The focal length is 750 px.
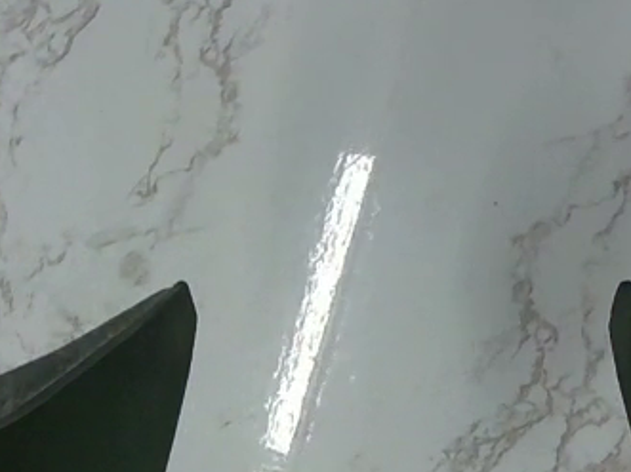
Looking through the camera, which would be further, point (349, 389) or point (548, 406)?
point (349, 389)

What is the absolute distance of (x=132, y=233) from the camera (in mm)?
292

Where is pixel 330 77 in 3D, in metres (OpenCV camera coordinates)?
(0.006, -0.056, 0.263)

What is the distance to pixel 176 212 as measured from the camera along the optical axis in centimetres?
28.6

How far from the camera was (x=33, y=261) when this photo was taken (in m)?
0.308

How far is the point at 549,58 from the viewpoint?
0.236 m

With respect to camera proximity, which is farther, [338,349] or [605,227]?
[338,349]

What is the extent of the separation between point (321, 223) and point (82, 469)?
0.168 metres

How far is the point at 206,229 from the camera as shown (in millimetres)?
281

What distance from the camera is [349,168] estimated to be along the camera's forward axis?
0.859ft

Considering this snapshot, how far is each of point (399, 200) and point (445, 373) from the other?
0.061 meters

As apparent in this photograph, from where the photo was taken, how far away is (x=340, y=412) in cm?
26.6

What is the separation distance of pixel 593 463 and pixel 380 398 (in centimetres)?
7.4

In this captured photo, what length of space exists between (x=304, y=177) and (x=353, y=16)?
60 mm

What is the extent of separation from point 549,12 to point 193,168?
0.456ft

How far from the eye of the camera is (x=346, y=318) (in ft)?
0.867

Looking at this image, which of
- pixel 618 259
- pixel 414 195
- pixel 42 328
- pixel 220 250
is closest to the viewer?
pixel 618 259

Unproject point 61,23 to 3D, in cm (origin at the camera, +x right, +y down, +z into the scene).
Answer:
(-9.8, -8.3, 30.0)

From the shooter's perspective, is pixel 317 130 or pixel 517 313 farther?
pixel 317 130

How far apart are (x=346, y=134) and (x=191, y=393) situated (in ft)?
0.367

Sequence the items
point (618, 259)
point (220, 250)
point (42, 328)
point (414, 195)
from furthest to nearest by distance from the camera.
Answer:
point (42, 328) → point (220, 250) → point (414, 195) → point (618, 259)

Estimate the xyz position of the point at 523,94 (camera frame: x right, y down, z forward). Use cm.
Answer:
(6.9, -4.7, 24.0)

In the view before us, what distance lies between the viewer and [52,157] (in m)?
0.303
